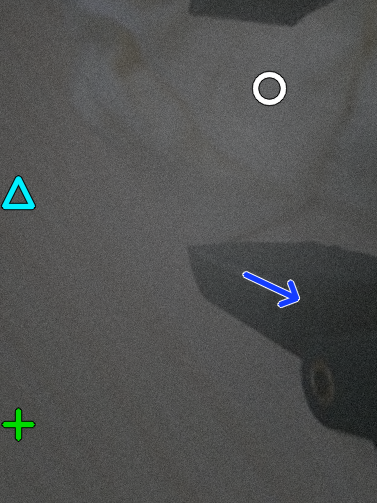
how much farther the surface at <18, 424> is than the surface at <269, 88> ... 8 cm.
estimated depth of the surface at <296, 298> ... 7 cm.
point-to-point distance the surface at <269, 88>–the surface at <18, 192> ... 14 cm.
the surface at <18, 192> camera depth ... 24 cm.
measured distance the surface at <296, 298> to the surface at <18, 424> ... 19 cm.
